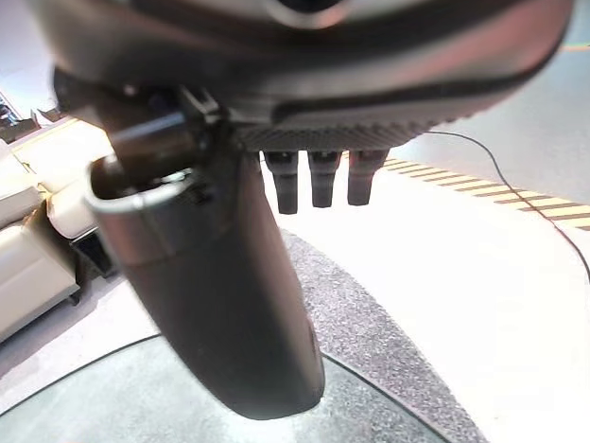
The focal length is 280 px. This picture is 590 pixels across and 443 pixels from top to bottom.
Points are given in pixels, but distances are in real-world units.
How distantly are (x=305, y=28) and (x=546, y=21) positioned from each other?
0.127ft

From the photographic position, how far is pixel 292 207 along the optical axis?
0.490 feet

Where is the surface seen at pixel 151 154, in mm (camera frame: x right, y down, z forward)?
(-24, -11, 47)

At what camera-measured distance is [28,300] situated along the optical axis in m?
0.968

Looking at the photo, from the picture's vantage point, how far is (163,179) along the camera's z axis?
1.90 inches

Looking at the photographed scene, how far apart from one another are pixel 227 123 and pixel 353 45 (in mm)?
25

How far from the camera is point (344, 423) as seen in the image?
0.397 metres

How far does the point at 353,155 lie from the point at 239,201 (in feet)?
0.221

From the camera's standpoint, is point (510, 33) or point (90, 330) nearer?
point (510, 33)

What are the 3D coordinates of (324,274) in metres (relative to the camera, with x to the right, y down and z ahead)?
(0.071, 0.127, 0.663)

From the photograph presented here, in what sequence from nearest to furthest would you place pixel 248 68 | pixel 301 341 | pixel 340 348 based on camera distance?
pixel 248 68
pixel 301 341
pixel 340 348

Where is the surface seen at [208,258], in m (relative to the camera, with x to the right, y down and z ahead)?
(-0.014, 0.006, 0.046)

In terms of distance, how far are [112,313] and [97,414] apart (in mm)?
421

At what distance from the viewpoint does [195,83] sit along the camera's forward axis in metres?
0.048

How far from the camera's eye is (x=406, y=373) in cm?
42.0

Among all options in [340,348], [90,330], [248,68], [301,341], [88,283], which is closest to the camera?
[248,68]

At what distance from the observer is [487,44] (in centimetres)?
4.8

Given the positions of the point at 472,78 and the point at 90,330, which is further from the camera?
the point at 90,330

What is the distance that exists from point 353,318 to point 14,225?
1.148 m

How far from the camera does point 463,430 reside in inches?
13.70

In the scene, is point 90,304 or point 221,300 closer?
point 221,300

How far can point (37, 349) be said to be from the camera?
2.935 ft
